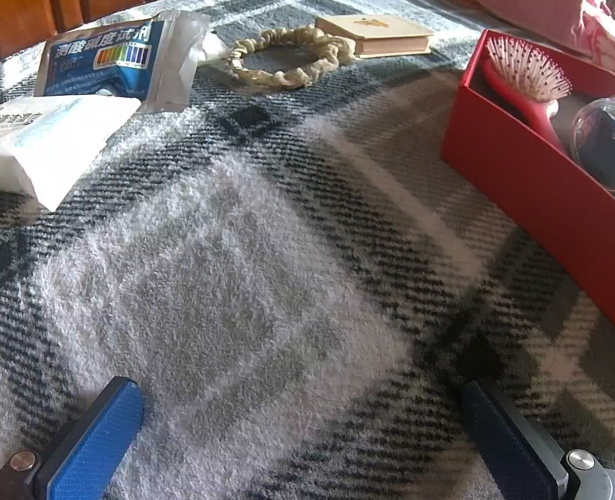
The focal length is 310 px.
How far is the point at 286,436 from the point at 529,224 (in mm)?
158

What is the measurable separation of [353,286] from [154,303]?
0.080 meters

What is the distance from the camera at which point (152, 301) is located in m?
0.121

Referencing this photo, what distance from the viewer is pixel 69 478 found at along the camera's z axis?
0.050 m

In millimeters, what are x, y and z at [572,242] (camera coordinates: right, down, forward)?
(136, -5, 130)

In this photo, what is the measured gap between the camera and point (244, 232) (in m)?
0.141

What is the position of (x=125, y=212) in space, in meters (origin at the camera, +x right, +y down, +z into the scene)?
(-0.088, -0.019, 0.142)

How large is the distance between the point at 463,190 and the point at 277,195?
10.2 centimetres

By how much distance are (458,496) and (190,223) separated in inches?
6.18

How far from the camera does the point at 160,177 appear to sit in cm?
15.6

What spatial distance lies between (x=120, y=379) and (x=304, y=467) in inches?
2.68

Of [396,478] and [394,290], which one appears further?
[394,290]

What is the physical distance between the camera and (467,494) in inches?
3.34

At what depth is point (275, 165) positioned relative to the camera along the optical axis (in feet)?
0.540

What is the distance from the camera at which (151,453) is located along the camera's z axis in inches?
3.48

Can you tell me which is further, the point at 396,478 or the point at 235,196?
the point at 235,196

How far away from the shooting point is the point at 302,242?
5.54 inches

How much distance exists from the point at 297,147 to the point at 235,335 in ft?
0.347

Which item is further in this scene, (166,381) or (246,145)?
(246,145)

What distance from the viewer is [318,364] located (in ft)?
0.369

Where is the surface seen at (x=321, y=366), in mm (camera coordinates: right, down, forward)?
(5, 41, 113)
